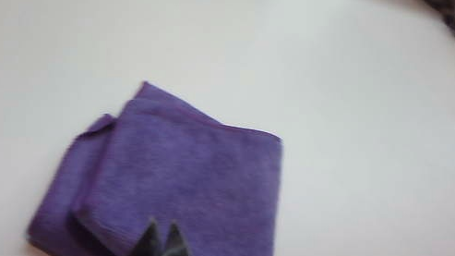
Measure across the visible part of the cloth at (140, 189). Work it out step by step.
Physical size ≈ 15.8 cm
Edges: (63, 157), (272, 245)
Size in pixels = √((272 − 63)² + (245 − 157)²) = 227 px
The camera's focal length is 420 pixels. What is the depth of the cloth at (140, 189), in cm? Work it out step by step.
Distance = focal length × physical size / size in pixels = 420 × 15.8 / 227 = 29.2 cm
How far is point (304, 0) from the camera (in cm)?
66.3
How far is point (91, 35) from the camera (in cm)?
40.4
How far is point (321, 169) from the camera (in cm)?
40.4
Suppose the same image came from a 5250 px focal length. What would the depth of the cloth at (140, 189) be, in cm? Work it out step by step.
Distance = focal length × physical size / size in pixels = 5250 × 15.8 / 227 = 365.4 cm
